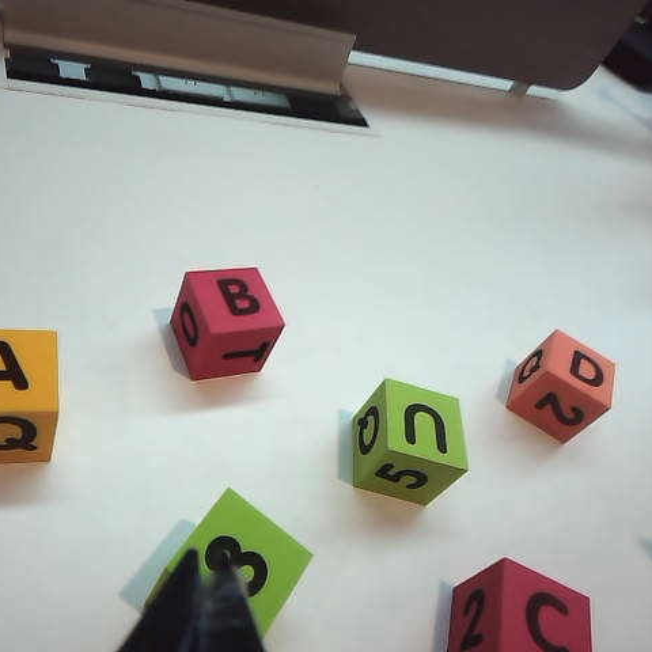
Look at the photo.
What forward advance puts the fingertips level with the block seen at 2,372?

Approximately 186 millimeters.

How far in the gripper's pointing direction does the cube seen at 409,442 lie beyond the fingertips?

Approximately 215 millimeters.

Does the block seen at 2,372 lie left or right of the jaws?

Left.

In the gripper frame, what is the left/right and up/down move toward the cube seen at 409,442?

90 millimeters to the right; 150 millimeters down.

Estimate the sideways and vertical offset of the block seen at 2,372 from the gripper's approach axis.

120 millimeters to the left; 85 millimeters down.

